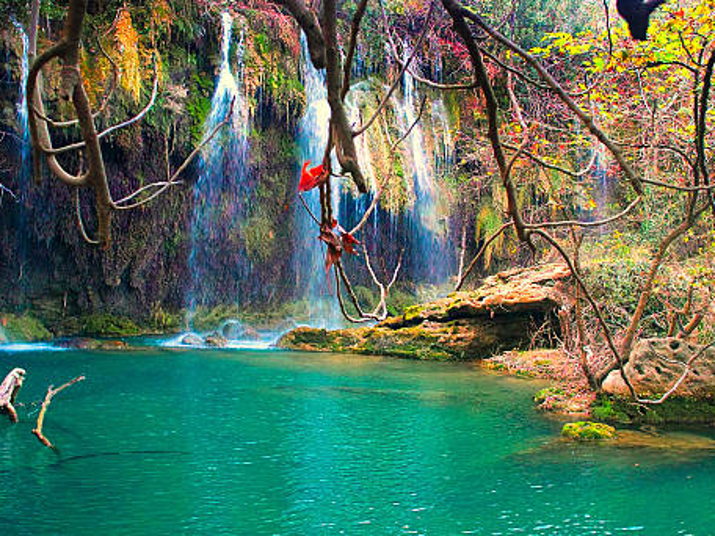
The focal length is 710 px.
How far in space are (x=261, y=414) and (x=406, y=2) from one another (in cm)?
1463

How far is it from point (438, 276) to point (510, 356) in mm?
7885

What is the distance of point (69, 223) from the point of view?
16228 mm

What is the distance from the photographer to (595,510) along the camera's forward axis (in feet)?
18.1

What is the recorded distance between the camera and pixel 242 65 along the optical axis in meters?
17.0

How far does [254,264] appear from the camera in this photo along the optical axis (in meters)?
19.0

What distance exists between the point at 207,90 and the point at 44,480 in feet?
42.0

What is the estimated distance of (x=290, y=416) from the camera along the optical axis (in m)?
8.56

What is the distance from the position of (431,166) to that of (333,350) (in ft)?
23.1

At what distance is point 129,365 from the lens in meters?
12.2

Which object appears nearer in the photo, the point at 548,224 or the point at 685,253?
the point at 548,224

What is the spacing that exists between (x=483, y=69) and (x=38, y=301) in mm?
16689

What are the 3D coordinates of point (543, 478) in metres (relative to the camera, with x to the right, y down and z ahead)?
(1.66, 1.89, 6.25)

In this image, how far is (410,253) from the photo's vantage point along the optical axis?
20034 mm

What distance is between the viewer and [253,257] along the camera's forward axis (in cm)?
1899

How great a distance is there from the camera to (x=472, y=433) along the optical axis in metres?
7.83

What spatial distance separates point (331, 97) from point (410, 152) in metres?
17.4

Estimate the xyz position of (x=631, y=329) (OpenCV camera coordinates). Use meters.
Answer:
(3.11, 0.70, 7.89)

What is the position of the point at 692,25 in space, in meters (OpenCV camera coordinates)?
(3.57, -2.58, 7.38)

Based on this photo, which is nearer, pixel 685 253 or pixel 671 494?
pixel 671 494

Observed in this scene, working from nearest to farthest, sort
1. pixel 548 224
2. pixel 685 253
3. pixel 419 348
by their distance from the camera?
pixel 548 224 → pixel 419 348 → pixel 685 253

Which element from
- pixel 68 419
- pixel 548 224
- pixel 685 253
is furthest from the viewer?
pixel 685 253

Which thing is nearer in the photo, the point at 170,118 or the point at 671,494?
the point at 671,494
